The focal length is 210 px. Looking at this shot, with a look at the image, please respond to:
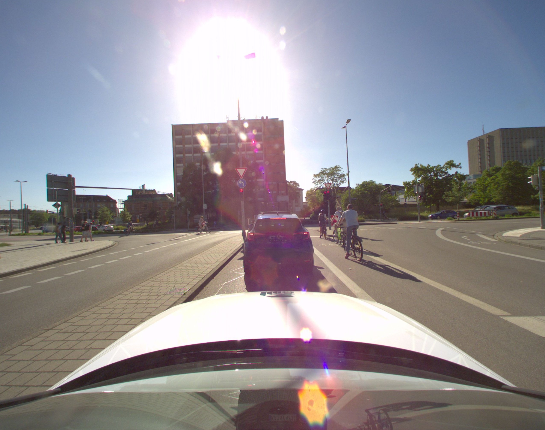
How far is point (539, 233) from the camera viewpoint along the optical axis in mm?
10287

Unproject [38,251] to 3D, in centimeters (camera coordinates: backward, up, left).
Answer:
(-1304, -223, 1448)

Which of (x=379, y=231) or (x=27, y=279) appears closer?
(x=27, y=279)

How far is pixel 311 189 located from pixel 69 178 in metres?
68.9

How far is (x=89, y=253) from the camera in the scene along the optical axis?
35.3ft

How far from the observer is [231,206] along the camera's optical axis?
167 ft

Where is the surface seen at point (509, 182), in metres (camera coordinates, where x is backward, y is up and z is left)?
(-45.29, 7.08, -52.14)

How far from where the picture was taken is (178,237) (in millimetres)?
17651

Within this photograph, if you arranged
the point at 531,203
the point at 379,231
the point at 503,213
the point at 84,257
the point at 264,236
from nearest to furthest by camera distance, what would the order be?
the point at 264,236
the point at 84,257
the point at 379,231
the point at 503,213
the point at 531,203

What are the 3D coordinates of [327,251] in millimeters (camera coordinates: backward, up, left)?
(-8240, -1433, -2169)

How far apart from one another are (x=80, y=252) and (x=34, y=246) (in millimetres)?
10438

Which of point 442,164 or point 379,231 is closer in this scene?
point 379,231

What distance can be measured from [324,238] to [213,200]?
135ft

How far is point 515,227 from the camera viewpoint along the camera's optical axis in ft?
42.2

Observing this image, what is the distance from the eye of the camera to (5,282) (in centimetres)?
589

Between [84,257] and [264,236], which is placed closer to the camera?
[264,236]

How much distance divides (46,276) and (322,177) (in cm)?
6954

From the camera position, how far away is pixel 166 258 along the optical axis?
25.4ft

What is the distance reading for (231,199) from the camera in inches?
2101

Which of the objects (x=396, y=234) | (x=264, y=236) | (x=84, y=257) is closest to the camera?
(x=264, y=236)

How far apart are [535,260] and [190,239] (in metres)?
16.4

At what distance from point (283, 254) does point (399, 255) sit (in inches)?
186

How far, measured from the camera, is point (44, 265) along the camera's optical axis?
8.01 meters
